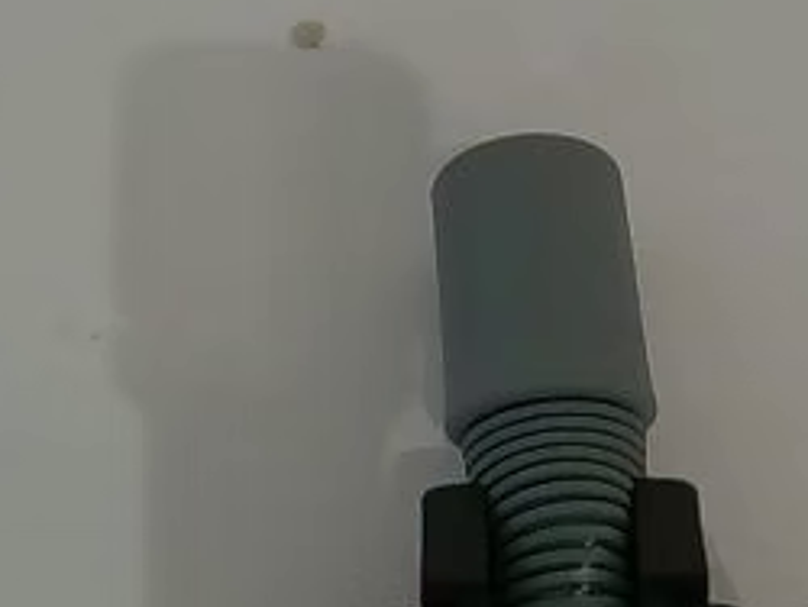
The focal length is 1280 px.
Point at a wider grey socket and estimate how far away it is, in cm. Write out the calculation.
Pixel: (534, 253)
Opposite edges: (436, 290), (636, 273)
Size in pixels = sqrt((636 - 436)**2 + (290 - 273)**2) = 201 px
Real size ~ 2.8 cm
Distance from the camera = focal length * real size / size in pixels = 1280 * 2.8 / 201 = 17.8 cm
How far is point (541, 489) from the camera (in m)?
0.161
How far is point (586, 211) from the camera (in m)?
0.174
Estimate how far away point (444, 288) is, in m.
0.177
